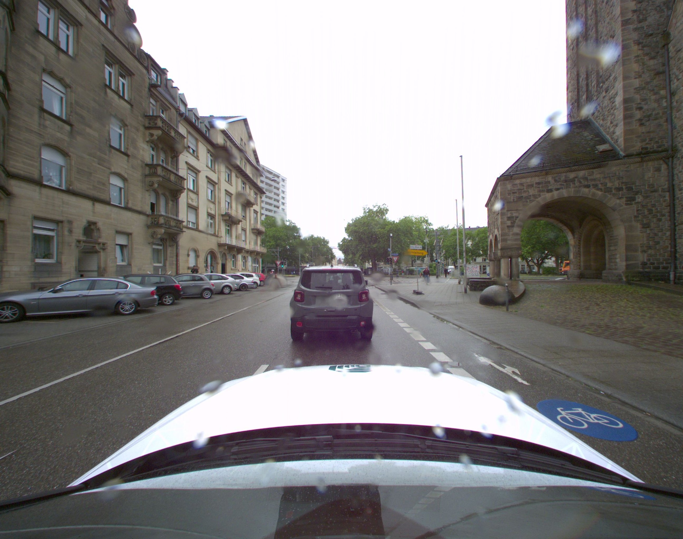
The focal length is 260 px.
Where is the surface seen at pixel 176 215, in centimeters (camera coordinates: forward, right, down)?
(2199, -1460, -448)

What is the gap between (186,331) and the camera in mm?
6930

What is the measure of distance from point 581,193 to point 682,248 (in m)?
4.61

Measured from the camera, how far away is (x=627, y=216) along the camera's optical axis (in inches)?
508

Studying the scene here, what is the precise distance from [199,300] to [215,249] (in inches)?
615

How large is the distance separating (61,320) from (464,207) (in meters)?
18.0

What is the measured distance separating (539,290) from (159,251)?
25845 millimetres

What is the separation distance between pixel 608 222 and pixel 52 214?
29.2 m

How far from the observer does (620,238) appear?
526 inches

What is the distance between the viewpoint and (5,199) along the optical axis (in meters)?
10.7

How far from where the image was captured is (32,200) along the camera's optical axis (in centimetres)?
1182

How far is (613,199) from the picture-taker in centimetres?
1313

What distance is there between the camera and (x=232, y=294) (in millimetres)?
18784

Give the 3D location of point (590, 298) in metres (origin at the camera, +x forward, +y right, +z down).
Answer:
(9.71, 9.29, 1.15)

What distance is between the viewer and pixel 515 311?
8.67m

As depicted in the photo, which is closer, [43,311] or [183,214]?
[43,311]

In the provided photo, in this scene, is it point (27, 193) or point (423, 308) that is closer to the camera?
point (423, 308)

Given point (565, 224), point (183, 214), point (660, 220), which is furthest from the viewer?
point (183, 214)

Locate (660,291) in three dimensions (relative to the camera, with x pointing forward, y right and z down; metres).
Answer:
(10.38, 12.78, 0.93)

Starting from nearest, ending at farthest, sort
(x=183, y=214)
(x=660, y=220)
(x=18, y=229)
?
(x=18, y=229) → (x=660, y=220) → (x=183, y=214)

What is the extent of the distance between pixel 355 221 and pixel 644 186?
6534 centimetres

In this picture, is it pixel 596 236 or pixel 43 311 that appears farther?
pixel 596 236

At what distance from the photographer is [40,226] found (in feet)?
40.4
